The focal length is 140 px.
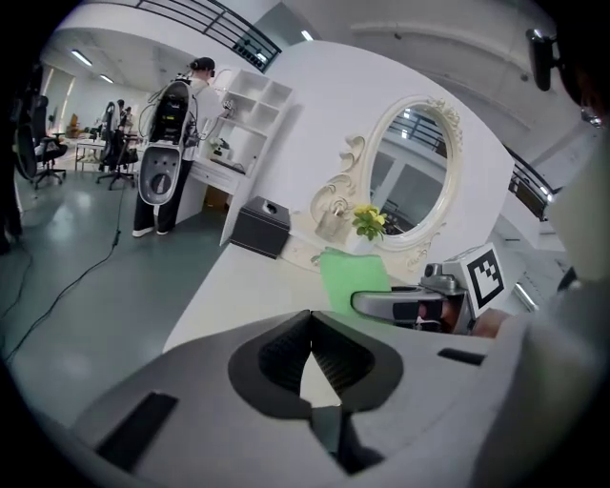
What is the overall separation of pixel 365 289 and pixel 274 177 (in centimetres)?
167.5

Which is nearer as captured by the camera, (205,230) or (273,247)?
(273,247)

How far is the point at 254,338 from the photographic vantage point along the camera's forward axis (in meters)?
0.064

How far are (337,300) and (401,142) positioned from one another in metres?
3.635

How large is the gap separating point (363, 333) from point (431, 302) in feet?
0.389

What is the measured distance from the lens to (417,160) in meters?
2.277

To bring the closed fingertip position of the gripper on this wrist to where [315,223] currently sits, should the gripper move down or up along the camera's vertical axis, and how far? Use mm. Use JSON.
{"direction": "up", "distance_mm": 109}

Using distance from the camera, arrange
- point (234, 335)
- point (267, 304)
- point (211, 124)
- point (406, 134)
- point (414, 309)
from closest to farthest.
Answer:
point (234, 335) → point (414, 309) → point (267, 304) → point (211, 124) → point (406, 134)

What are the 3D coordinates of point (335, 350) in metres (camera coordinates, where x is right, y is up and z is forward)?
(0.018, -0.068, 0.076)

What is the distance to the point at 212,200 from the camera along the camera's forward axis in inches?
76.89

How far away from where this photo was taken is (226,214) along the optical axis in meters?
2.048

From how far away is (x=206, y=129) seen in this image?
4.018 ft

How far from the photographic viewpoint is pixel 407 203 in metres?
2.666

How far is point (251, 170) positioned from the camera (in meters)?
1.453

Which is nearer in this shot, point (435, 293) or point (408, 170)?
point (435, 293)

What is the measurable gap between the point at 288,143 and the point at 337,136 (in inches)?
22.48

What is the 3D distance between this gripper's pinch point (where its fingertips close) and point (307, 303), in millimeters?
188

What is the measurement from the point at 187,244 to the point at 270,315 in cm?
147.8

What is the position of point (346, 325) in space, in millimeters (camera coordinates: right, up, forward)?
(25, -52, 80)

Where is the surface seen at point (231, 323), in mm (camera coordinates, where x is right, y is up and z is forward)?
(-104, -115, 170)

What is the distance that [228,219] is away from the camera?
1357 mm

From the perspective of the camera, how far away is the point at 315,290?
336 mm

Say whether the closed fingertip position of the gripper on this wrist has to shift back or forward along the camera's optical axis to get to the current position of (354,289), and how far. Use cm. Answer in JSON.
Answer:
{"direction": "forward", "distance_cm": 6.5}

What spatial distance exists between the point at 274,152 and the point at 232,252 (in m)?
1.660

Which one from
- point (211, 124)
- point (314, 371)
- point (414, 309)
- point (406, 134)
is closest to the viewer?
point (414, 309)

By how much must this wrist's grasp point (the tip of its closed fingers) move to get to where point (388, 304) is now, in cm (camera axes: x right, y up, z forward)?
(8.3, -1.7, 3.0)
